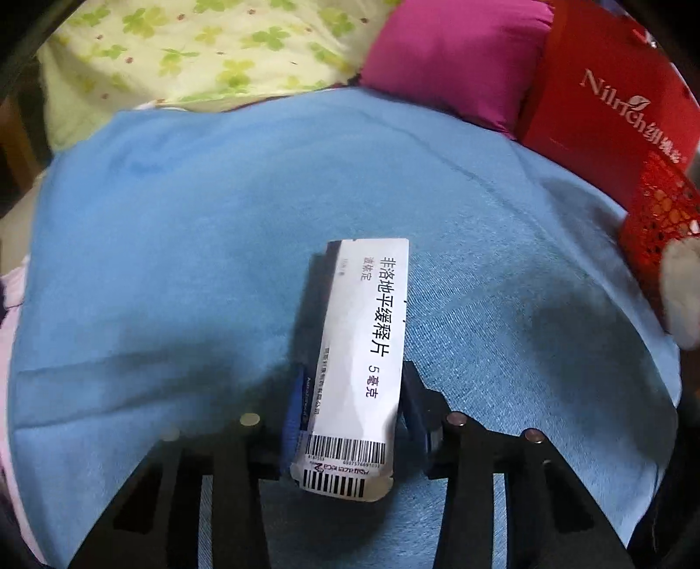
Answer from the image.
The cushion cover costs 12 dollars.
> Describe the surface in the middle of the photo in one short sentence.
The surface is covered with a blue cloth.
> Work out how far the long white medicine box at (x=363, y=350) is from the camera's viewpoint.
11 cm.
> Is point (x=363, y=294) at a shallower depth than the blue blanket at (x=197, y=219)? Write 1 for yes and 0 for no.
1
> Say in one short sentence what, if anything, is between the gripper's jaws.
A white package with Chinese text and barcodes is between the gripper's jaws.
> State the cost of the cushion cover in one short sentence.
The cushion cover costs 12 dollars.
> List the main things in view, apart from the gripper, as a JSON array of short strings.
["white medicine package", "blue cloth", "pink cushion", "red bag", "red basket", "yellow-green floral fabric"]
